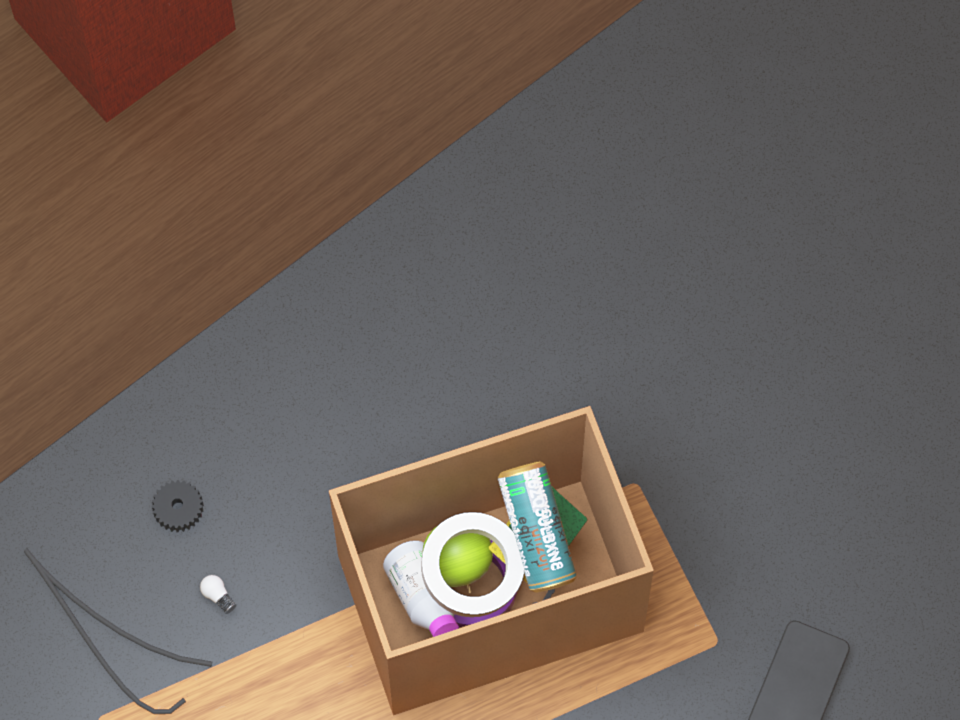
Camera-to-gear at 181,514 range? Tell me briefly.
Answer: 3.47 metres from the camera.
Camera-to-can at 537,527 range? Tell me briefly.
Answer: 3.24 metres from the camera.
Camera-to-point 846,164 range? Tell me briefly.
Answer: 3.66 metres from the camera.
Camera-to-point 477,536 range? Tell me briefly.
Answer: 3.33 metres from the camera.
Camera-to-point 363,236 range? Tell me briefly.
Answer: 3.62 metres from the camera.
